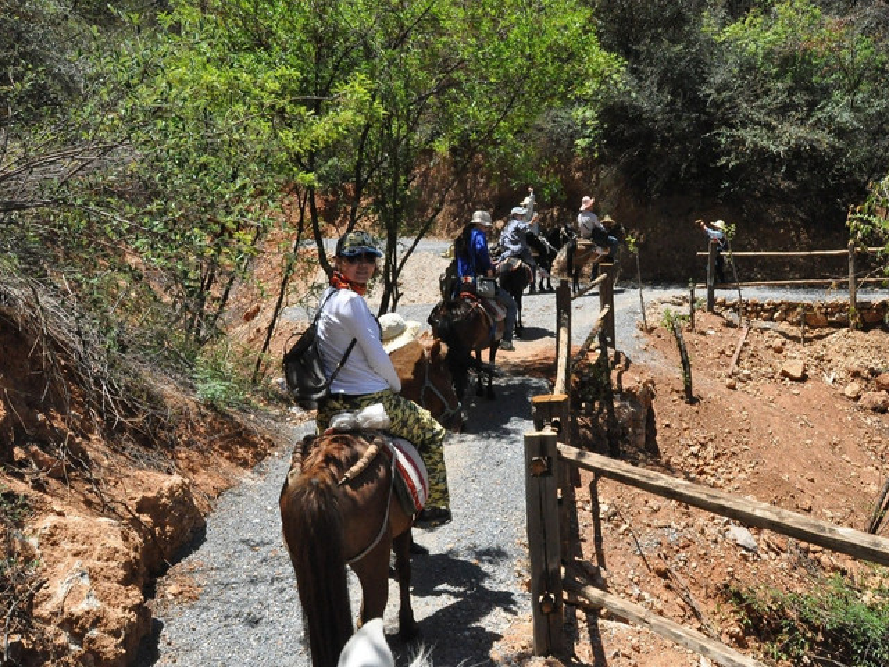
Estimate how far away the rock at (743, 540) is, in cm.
778.5
